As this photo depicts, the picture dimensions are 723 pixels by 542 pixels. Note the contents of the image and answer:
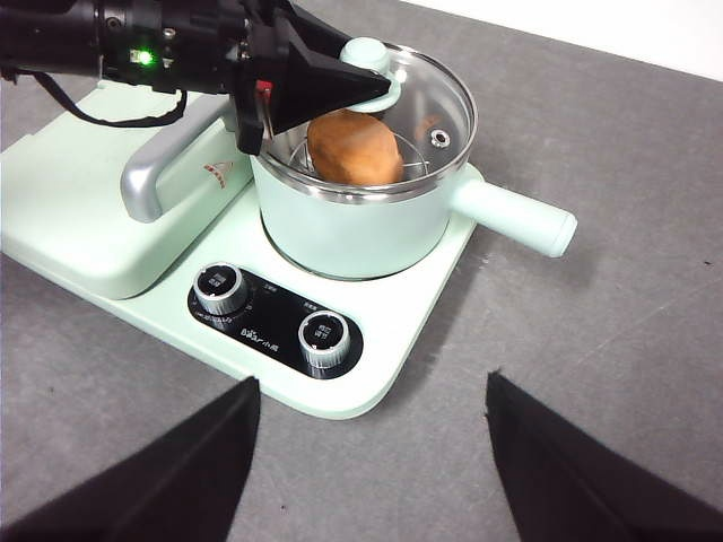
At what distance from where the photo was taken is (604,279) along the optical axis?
1.477 feet

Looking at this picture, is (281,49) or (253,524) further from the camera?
(253,524)

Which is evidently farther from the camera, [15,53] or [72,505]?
[15,53]

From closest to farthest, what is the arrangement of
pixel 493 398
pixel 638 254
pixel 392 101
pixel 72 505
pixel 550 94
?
pixel 72 505
pixel 493 398
pixel 392 101
pixel 638 254
pixel 550 94

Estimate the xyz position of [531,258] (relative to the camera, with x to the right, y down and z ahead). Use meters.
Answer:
(0.146, -0.010, 0.464)

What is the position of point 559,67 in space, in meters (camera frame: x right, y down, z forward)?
(0.235, -0.251, 0.635)

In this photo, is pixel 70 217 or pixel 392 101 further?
pixel 70 217

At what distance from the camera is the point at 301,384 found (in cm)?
33.2

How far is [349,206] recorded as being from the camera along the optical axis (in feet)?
1.018

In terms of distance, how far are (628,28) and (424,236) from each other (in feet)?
1.558

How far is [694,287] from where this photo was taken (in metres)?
0.445

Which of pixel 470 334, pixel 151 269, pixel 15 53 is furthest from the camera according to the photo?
pixel 470 334

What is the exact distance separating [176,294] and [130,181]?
0.084 m

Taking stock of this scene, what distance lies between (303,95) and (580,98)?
0.426 metres

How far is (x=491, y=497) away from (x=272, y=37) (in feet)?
1.039

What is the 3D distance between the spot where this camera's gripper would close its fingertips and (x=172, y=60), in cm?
21.9

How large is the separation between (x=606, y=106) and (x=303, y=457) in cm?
50.8

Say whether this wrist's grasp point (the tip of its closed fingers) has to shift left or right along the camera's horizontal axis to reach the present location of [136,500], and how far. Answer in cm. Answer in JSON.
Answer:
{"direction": "left", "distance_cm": 3.4}

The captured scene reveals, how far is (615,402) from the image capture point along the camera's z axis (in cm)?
38.5

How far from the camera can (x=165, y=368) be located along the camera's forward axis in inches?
15.67

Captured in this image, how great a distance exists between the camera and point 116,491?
0.244 ft

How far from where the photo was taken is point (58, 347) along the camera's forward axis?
408 mm

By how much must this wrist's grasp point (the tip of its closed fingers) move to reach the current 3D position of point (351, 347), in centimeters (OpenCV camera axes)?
(-1.4, 2.4, 22.3)

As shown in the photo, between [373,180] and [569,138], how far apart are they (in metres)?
0.316

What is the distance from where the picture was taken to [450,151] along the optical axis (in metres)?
0.351

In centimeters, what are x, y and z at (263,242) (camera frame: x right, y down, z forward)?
(-8.4, -2.1, 40.1)

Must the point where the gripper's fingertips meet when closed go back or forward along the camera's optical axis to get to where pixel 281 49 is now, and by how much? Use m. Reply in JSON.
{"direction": "forward", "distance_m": 0.143}
